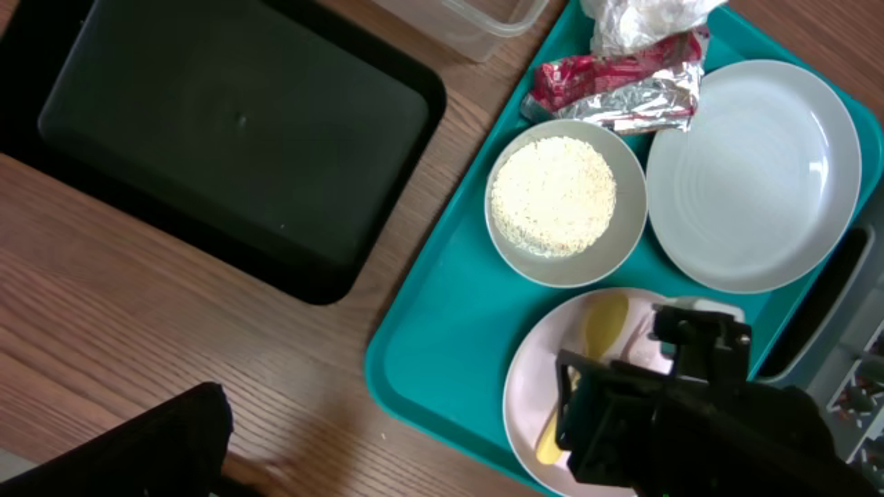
the teal tray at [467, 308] sideways correction = right by 2 cm
the small grey-white bowl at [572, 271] L/R of the fingertips = right
the small grey-white bowl approach-axis distance ahead of gripper = 24 cm
